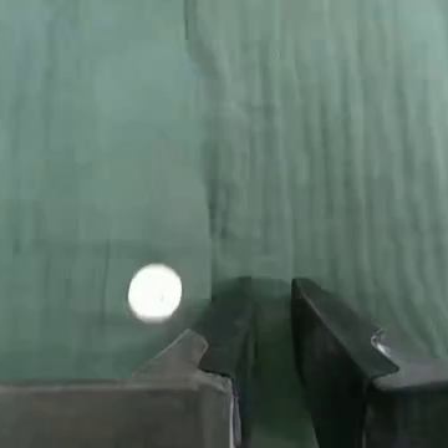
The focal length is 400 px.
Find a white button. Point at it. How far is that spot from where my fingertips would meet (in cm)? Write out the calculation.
Where the fingertips would meet: at (272, 298), depth ≈ 11.0 cm
White button: at (154, 293), depth ≈ 11.2 cm
Ahead = object depth − fingertip depth = 11.2 − 11.0 = 0.2 cm
Right of the fingertips ≈ -3.2 cm
Down from the fingertips ≈ -0.1 cm
Distance = √(ahead² + right² + down²) = √(0.2² + (-3.2)² + (-0.1)²) = 3.2 cm
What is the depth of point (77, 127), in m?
0.124
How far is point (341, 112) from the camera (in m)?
0.127
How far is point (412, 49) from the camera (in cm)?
13.0
